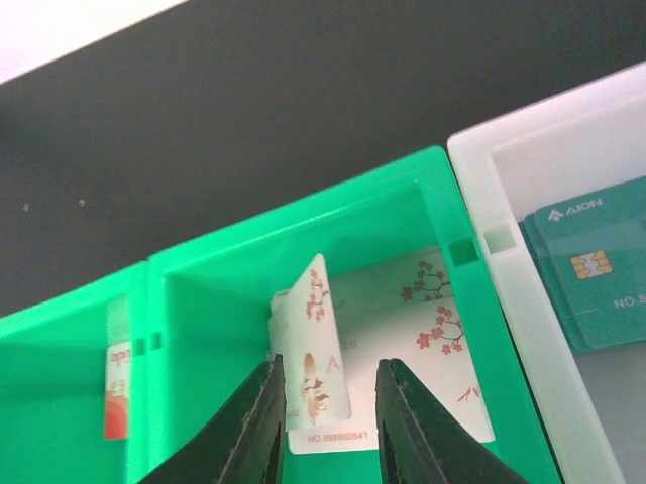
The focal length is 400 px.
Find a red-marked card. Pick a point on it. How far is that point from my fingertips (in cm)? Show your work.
Where the fingertips would meet: at (330, 380), depth ≈ 9.6 cm
Red-marked card: at (119, 353), depth ≈ 24.0 cm
Forward = object depth - fingertip depth = 24.0 - 9.6 = 14.4 cm
Right of the fingertips ≈ -12.5 cm
Down from the fingertips ≈ 3.4 cm
Total distance = √(forward² + right² + down²) = √(14.4² + (-12.5)² + 3.4²) = 19.4 cm
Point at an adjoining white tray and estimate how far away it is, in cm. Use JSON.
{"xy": [575, 143], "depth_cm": 11.3}
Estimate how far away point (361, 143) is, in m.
0.23
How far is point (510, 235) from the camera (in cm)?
10.2
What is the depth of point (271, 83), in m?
0.27
